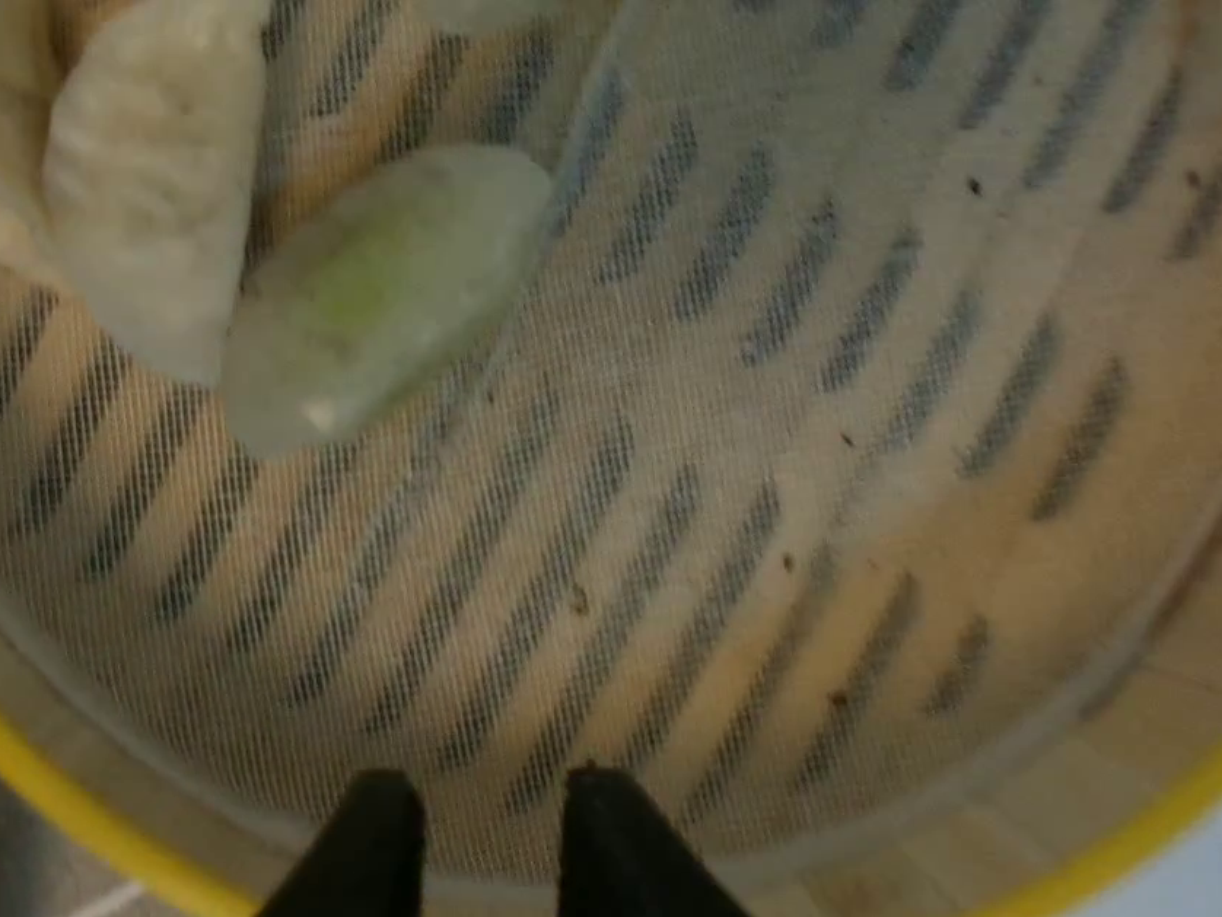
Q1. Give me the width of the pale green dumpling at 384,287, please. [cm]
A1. Probably around 3.0cm.

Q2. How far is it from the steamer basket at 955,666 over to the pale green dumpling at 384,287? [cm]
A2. I'd say 11.3cm.

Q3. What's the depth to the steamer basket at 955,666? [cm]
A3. Depth: 22.0cm.

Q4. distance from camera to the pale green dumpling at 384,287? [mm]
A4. I'd estimate 205mm.

